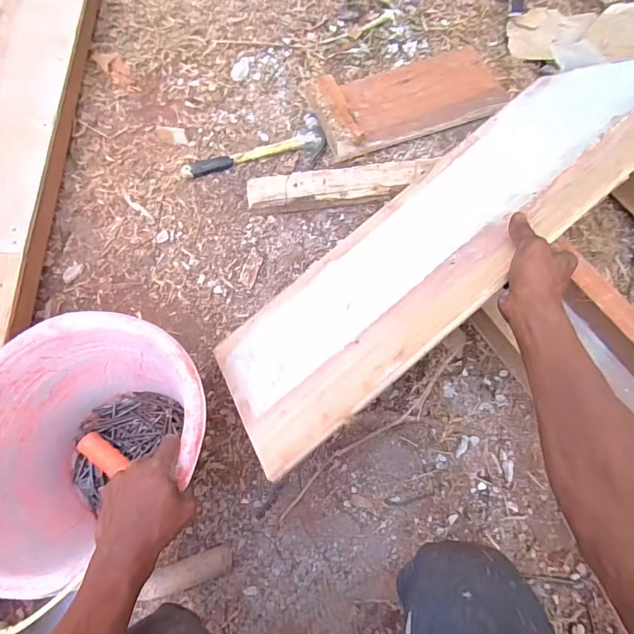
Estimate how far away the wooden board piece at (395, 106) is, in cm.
83.5
